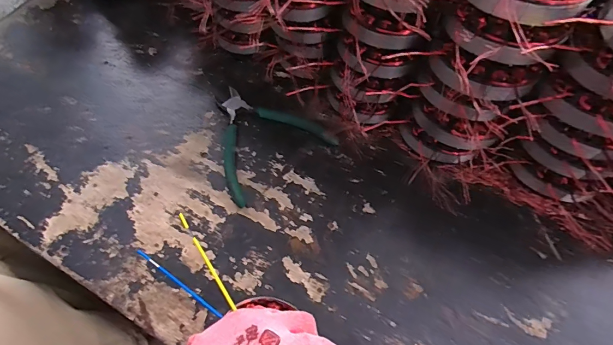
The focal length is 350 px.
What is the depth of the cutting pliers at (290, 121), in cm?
40.7
